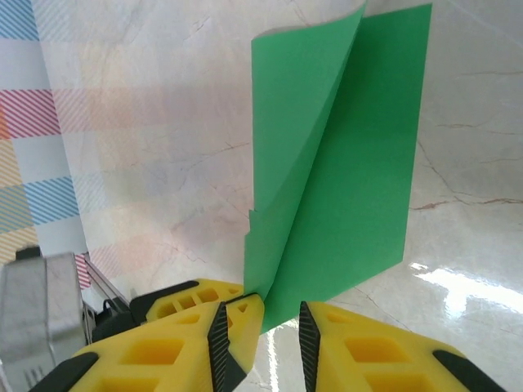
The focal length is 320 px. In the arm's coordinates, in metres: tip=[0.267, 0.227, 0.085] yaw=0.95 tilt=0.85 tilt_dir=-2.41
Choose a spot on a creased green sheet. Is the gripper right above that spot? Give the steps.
Creased green sheet: pixel (346, 234)
Where the gripper would land: (389, 242)
Gap right in the picture ≈ -0.021 m
Gap up in the picture ≈ -0.003 m
Picture right, in the arm's axes = (cos(yaw), sin(yaw)) = (cos(0.95), sin(0.95)) = (0.582, 0.813)
Picture up, in the arm's axes = (-sin(yaw), cos(yaw)) = (-0.813, 0.582)
Move = gap right * picture right + gap up * picture up = -0.021 * (0.582, 0.813) + (-0.003) * (-0.813, 0.582) = (-0.010, -0.019) m
Goal = tip + move = (0.267, 0.227) + (-0.010, -0.019) = (0.257, 0.208) m
Length of the move = sqrt((-0.010)^2 + (-0.019)^2) = 0.021 m
Lined up (within 0.02 m)? 0.021 >= 0.02, so no
